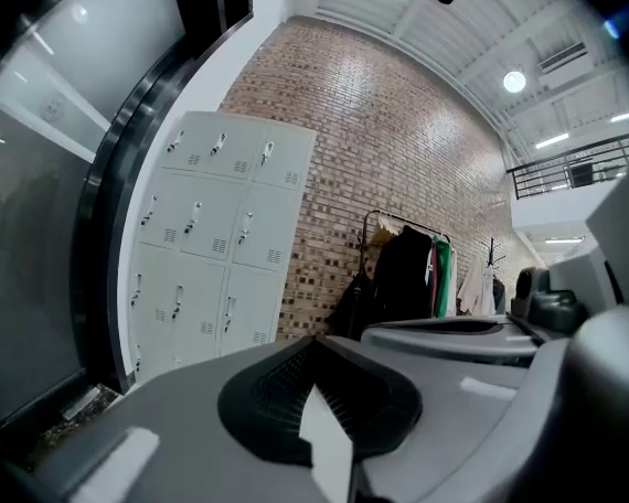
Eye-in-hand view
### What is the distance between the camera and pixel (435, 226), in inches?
65.5 in

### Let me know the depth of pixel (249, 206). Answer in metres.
0.821 m

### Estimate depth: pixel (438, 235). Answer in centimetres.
141.7 cm

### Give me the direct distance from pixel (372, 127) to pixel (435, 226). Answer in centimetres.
130.1 cm

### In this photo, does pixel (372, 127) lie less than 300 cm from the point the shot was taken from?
Yes

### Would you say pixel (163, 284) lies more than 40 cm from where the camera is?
Yes

